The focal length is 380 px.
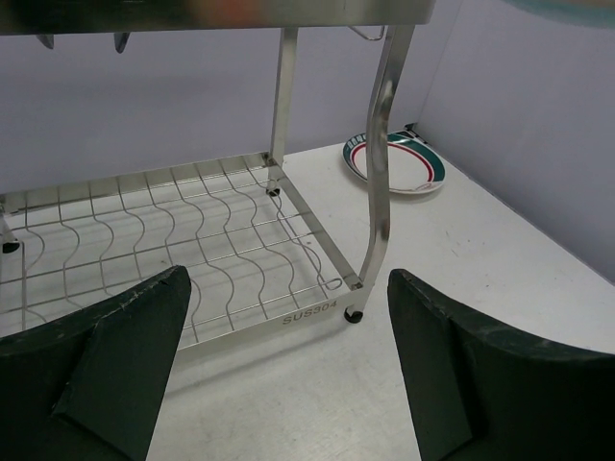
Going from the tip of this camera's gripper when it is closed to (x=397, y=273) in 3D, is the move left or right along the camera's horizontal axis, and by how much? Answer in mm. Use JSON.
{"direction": "right", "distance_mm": 40}

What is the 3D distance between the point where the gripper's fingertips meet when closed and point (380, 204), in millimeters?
242

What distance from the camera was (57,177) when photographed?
56.2cm

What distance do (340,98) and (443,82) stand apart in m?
0.25

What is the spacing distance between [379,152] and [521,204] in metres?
0.51

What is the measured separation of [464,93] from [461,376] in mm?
812

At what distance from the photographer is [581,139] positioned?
0.60 metres

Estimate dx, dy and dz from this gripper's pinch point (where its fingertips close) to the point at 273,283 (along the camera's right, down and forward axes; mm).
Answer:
(-31, 50, 357)

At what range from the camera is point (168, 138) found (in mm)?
612

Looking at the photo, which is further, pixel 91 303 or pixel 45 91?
pixel 45 91

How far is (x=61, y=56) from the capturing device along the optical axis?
0.47 meters

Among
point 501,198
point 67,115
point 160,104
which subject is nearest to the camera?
point 67,115

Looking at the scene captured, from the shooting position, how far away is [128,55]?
19.84 inches

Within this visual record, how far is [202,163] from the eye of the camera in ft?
1.86

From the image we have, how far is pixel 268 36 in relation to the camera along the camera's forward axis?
58.0 cm

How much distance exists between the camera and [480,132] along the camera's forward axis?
75.3 cm

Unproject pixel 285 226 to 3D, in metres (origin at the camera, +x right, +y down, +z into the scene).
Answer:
(-0.022, -0.012, 0.586)

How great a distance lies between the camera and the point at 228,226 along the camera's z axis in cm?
57.0

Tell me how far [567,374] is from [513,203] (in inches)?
30.93

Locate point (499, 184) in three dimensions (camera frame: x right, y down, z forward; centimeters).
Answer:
(39.7, -9.8, 74.7)

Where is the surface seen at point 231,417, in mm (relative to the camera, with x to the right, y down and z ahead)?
(-70, 186, 381)

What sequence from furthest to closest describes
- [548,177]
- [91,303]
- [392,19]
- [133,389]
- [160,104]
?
[548,177]
[160,104]
[91,303]
[392,19]
[133,389]

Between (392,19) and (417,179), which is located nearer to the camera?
(392,19)

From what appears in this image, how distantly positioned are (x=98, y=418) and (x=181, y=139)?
0.59m

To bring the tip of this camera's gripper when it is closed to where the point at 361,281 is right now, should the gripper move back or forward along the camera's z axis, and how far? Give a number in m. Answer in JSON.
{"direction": "forward", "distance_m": 0.277}

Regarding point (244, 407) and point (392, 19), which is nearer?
point (392, 19)

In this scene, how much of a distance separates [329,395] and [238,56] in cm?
49.7
